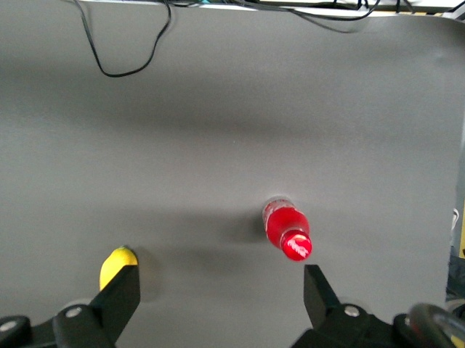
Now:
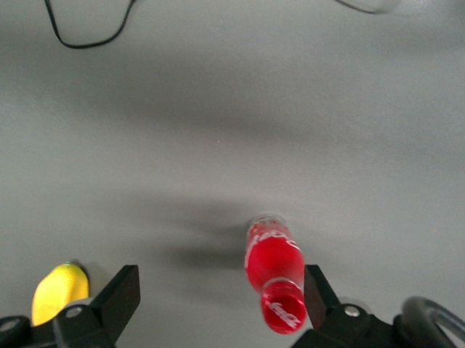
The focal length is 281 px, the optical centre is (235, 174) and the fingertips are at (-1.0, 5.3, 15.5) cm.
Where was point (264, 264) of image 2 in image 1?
[279, 223]
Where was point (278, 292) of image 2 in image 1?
[292, 235]
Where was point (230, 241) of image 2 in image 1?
[249, 220]
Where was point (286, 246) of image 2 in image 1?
[294, 211]
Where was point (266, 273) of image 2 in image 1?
[281, 227]
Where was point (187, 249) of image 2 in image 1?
[216, 228]
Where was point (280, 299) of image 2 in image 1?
[294, 239]
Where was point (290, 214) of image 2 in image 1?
[295, 195]
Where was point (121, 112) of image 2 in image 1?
[155, 125]
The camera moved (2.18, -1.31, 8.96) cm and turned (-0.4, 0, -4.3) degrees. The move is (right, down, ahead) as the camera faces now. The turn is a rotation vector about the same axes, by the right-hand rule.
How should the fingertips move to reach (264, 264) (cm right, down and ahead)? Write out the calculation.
Same point in image 1: (279, 223)
Lens distortion: small
Without the rotation = (279, 223) rotated by (0.4, 0, 4.3) degrees = (275, 224)
Parallax in y = 224 - 264 = -40 px
Pixels from centre = 224 - 174 = 50 px
Depth = (focal length * move down - pixels from centre * move ahead) / parallax = (281 * (-1.31) - 50 * 8.96) / (-40) = (-368.11 - 448) / (-40) = -816.11 / (-40) = 20.4 cm
Right of the camera = (x - centre x) * depth / focal length = (264 - 235) * 20.4 / 281 = 2.1 cm
Down from the camera = (y - centre y) * depth / focal length = (264 - 174) * 20.4 / 281 = 6.5 cm
From the fingertips = (right, down, depth) - fingertips = (2.1, 6.5, 20.4) - (-1.0, 5.3, 15.5) = (3.1, 1.2, 4.9) cm
Would the fingertips close on that exact spot? no
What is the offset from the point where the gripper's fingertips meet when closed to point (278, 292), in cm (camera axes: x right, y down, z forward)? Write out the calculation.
Same point in image 1: (292, 235)
Lens distortion: small
Without the rotation = (292, 235) rotated by (0.4, 0, 4.3) degrees = (287, 237)
Parallax in y = 237 - 292 = -55 px
Pixels from centre = 237 - 174 = 63 px
Depth = (focal length * move down - pixels from centre * move ahead) / parallax = (281 * (-1.31) - 63 * 8.96) / (-55) = (-368.11 - 564.48) / (-55) = -932.59 / (-55) = 17.0 cm
Right of the camera = (x - centre x) * depth / focal length = (278 - 235) * 17.0 / 281 = 2.6 cm
Down from the camera = (y - centre y) * depth / focal length = (292 - 174) * 17.0 / 281 = 7.1 cm
From the fingertips = (right, down, depth) - fingertips = (2.6, 7.1, 17.0) - (-1.0, 5.3, 15.5) = (3.6, 1.8, 1.5) cm
Would the fingertips close on that exact spot? no
